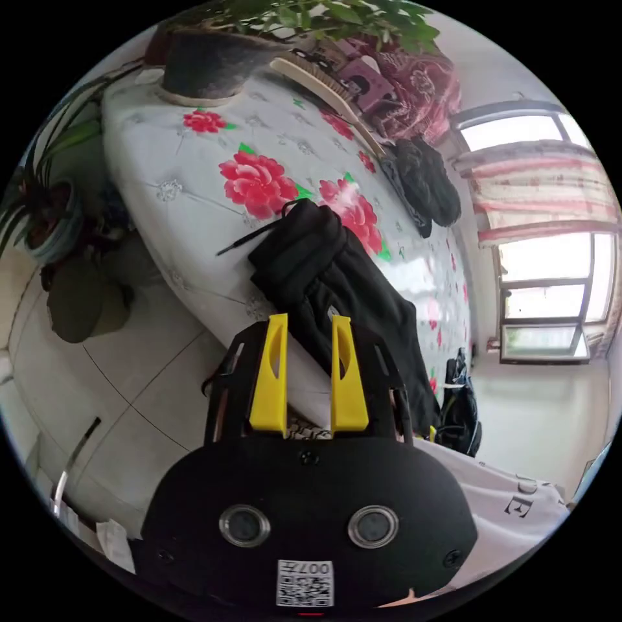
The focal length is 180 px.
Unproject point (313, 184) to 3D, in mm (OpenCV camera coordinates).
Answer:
(1, -255, 298)

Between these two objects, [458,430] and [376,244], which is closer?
[376,244]

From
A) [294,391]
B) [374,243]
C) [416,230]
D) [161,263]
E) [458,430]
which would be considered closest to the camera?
[161,263]

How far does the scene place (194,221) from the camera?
17.6cm

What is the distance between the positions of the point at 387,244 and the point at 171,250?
472 mm

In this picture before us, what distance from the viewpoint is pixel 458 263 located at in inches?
49.41

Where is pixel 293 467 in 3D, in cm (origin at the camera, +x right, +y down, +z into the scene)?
(-0.6, 4.5, 4.3)

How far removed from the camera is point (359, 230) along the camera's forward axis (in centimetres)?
37.2

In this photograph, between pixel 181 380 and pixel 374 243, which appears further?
pixel 181 380

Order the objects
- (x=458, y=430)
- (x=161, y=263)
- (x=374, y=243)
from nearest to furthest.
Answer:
(x=161, y=263), (x=374, y=243), (x=458, y=430)

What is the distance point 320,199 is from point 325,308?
22.1cm

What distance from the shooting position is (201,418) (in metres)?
0.840

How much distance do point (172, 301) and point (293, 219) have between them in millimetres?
951

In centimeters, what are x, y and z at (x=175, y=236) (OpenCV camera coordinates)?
(-16.3, -9.5, 16.7)

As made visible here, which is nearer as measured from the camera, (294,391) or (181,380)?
(294,391)

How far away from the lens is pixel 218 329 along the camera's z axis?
218 millimetres

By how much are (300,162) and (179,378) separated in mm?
1077

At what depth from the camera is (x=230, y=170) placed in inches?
7.83

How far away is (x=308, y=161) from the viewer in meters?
0.292

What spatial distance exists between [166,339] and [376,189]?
1133 millimetres

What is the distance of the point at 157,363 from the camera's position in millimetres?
742

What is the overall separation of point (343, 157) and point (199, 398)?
1.221m

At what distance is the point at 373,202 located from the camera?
419mm
